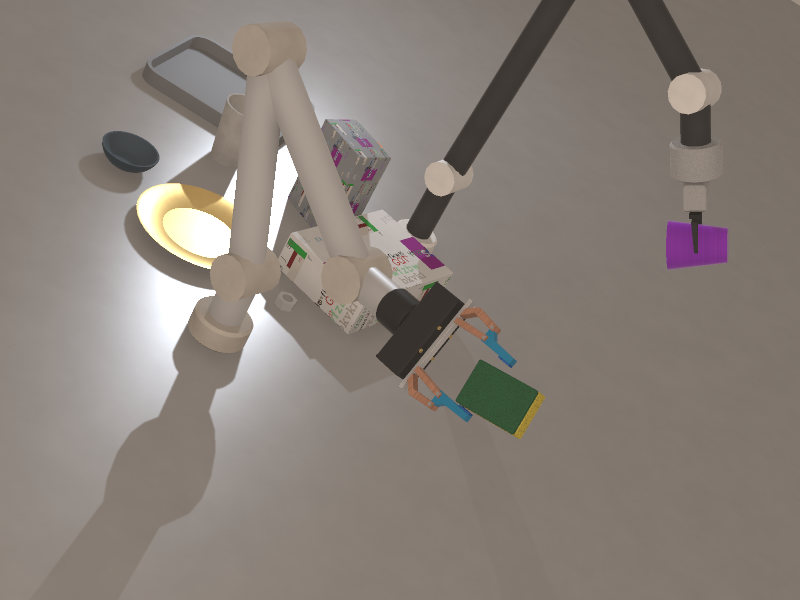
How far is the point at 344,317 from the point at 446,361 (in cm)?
16.8

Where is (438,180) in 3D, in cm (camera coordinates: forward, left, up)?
(213.5, -5.8, 18.0)

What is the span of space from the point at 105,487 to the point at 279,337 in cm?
41.7

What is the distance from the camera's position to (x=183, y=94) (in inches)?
88.94

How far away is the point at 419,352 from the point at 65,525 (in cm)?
44.5

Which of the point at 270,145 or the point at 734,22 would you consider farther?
the point at 734,22

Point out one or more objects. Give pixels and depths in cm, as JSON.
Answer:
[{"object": "bowl", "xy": [129, 151], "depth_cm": 208.2}, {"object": "cup", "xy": [684, 248], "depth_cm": 194.1}]

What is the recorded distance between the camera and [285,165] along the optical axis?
226.5cm

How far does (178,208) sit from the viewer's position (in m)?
2.026

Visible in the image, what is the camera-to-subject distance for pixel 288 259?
6.598 ft

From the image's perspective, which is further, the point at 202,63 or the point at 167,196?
the point at 202,63

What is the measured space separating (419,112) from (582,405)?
774 mm

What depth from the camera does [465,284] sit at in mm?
2223

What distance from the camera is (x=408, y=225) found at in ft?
7.220

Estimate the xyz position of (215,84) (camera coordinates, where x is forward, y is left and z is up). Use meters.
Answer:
(2.366, 0.308, 0.359)

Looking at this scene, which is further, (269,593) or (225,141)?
(225,141)

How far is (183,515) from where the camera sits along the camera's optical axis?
5.134 ft

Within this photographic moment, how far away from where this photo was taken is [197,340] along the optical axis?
71.23 inches
